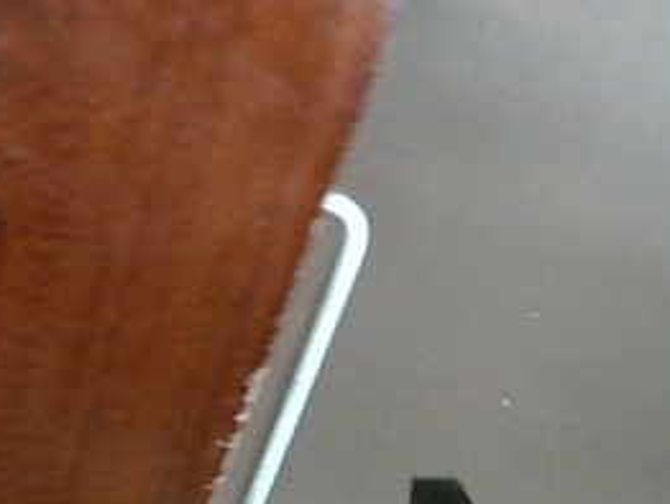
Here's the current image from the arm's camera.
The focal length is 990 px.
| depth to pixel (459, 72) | 52.5 centimetres |
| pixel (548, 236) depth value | 56.8 centimetres |
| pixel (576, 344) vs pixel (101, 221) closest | Pixel (101, 221) |
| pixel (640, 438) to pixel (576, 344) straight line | 7.6 centimetres |
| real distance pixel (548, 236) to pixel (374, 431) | 14.7 centimetres |
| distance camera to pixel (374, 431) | 59.0 centimetres |
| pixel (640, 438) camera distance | 62.3 centimetres |
